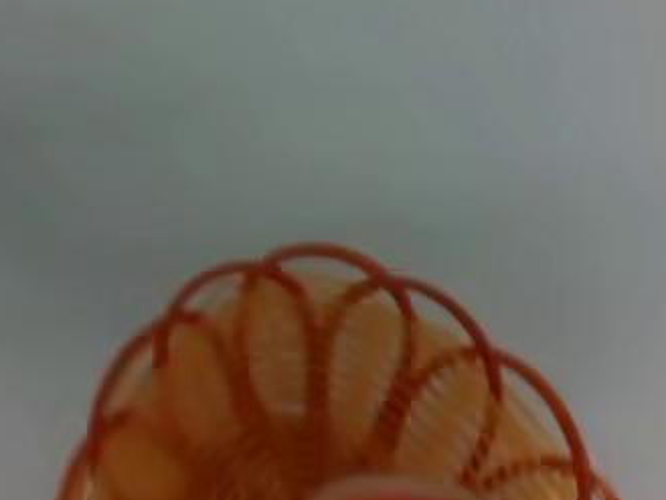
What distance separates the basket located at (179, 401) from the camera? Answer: 31.2 cm
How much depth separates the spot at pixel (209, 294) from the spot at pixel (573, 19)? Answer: 6.4 cm
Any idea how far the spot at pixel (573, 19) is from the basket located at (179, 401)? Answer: 17.8 cm
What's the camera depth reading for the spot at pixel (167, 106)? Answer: 35.3 cm
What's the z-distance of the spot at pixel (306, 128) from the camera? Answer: 35.8 cm
